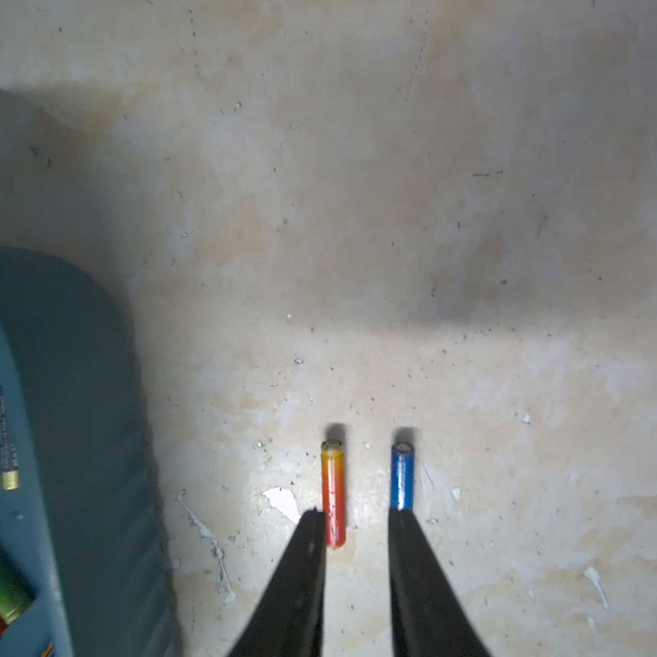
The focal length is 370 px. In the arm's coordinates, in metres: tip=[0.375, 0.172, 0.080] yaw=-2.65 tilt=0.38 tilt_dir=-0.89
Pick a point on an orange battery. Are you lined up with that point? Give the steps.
Orange battery: at (331, 448)
Where the gripper would land: (352, 431)
Gap right in the picture ≈ -0.009 m
Gap up in the picture ≈ -0.004 m
Picture right, in the arm's axes = (cos(yaw), sin(yaw)) = (cos(-2.65), sin(-2.65)) = (-0.882, -0.472)
Picture up, in the arm's axes = (-sin(yaw), cos(yaw)) = (0.472, -0.882)
Move = gap right × picture right + gap up × picture up = -0.009 × (-0.882, -0.472) + (-0.004) × (0.472, -0.882) = (0.006, 0.008) m
New position = tip + move = (0.375, 0.172) + (0.006, 0.008) = (0.381, 0.180) m
Length of the move = √(0.006² + 0.008²) = 0.010 m
Lined up (within 0.02 m)? 0.010 < 0.02, so yes
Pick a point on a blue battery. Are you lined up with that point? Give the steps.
Blue battery: at (401, 450)
Where the gripper would land: (352, 431)
Gap right in the picture ≈ 0.020 m
Gap up in the picture ≈ -0.004 m
Picture right, in the arm's axes = (cos(yaw), sin(yaw)) = (cos(-2.65), sin(-2.65)) = (-0.882, -0.472)
Picture up, in the arm's axes = (-sin(yaw), cos(yaw)) = (0.472, -0.882)
Move = gap right × picture right + gap up × picture up = 0.020 × (-0.882, -0.472) + (-0.004) × (0.472, -0.882) = (-0.020, -0.006) m
New position = tip + move = (0.375, 0.172) + (-0.020, -0.006) = (0.355, 0.166) m
Length of the move = √((-0.020)² + (-0.006)²) = 0.021 m
Lined up (within 0.02 m)? 0.021 ≥ 0.02, so no
